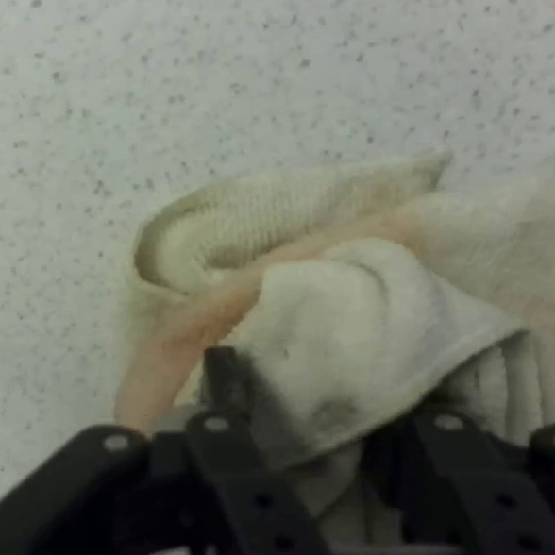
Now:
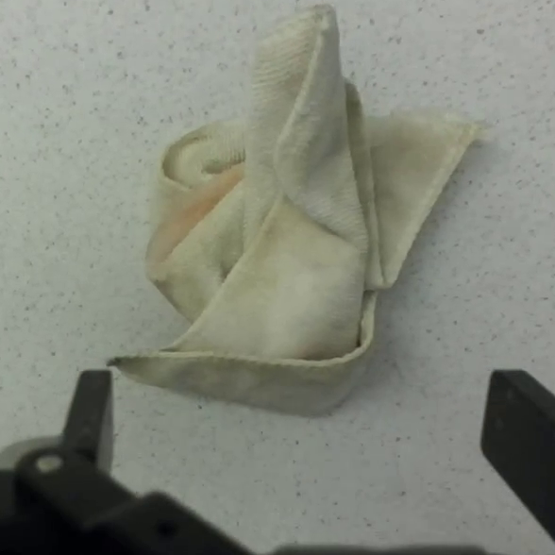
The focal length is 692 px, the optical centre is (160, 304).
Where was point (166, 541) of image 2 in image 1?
on the gripper
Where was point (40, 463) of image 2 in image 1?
on the gripper
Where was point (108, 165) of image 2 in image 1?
[46, 264]
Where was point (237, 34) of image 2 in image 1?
[264, 31]
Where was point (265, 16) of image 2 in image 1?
out of view
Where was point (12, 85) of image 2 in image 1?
out of view
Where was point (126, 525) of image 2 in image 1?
on the gripper
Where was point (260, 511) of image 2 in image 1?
out of view
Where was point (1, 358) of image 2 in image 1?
out of view
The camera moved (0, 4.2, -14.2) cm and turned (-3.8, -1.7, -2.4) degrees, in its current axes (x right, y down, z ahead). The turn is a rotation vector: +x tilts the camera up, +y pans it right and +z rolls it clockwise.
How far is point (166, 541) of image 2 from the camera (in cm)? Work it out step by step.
Same point in image 1: it moves with the camera, so can't triangulate
Estimated depth ≈ 8.9 cm
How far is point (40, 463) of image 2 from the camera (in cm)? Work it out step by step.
Same point in image 1: it moves with the camera, so can't triangulate
Estimated depth ≈ 11.4 cm
